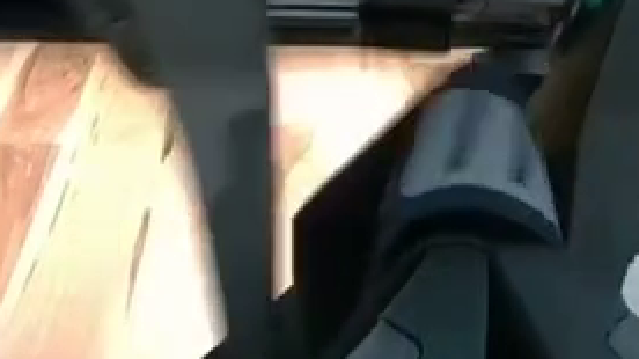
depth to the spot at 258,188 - 4.8 inches.
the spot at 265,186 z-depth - 4.8 inches.
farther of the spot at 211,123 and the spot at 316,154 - The spot at 316,154.
